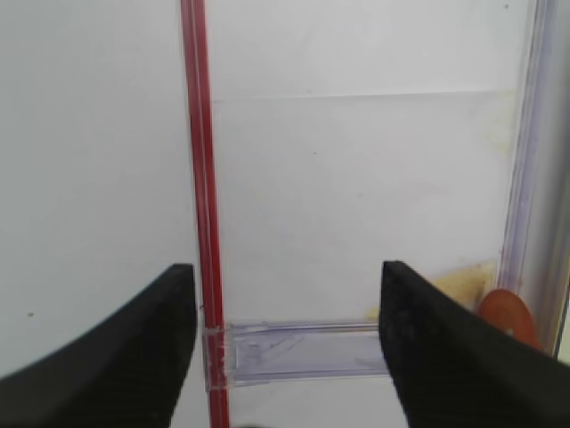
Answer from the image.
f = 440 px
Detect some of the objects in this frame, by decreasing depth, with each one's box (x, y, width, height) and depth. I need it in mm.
1. clear plastic strip: [226, 323, 161, 63], 255 mm
2. yellow object: [366, 262, 130, 58], 248 mm
3. clear plastic strip: [498, 0, 59, 292], 244 mm
4. red oval object: [477, 289, 65, 61], 225 mm

